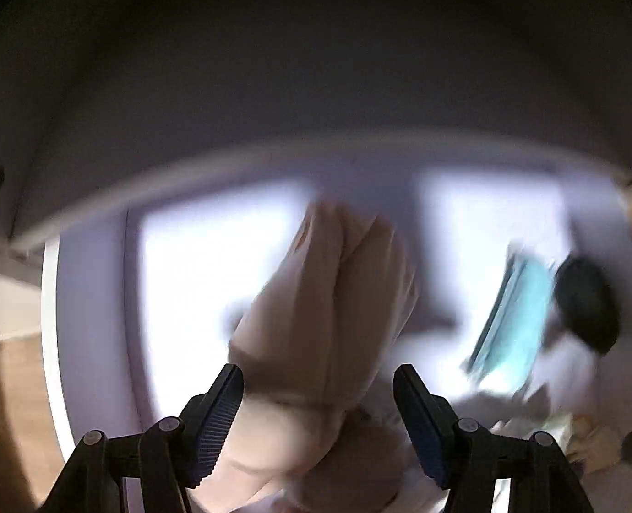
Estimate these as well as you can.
Pixel (485, 273) is at a depth of 0.120m.
Pixel (241, 192) lies at roughly 0.127m from the camera.
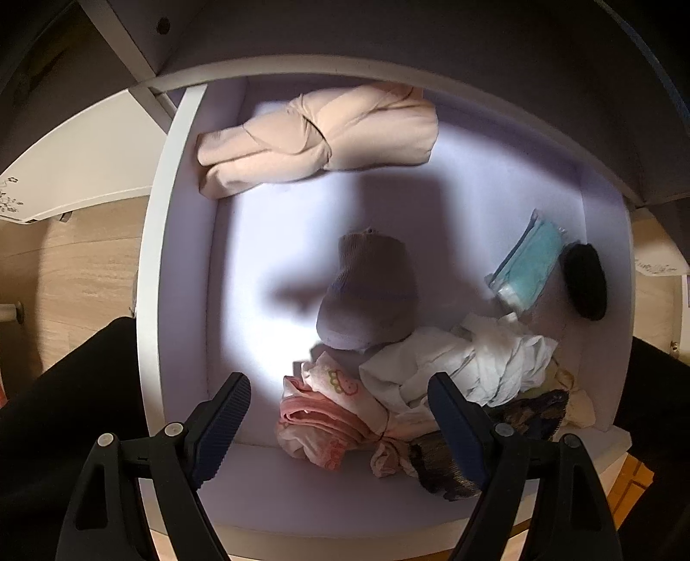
Pixel (485, 427) is at a depth of 0.064m.
Pixel (148, 382) lies at roughly 0.139m from the camera.
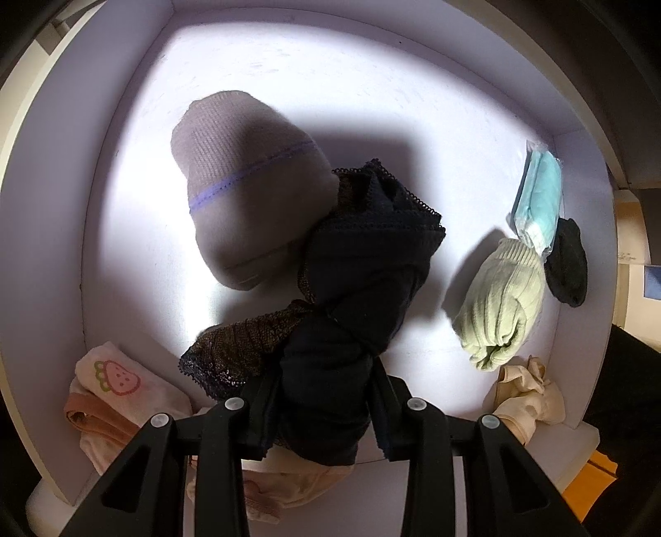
Pixel (132, 348) is at a depth of 0.123m.
Pixel (328, 239) lies at roughly 0.092m from the camera.
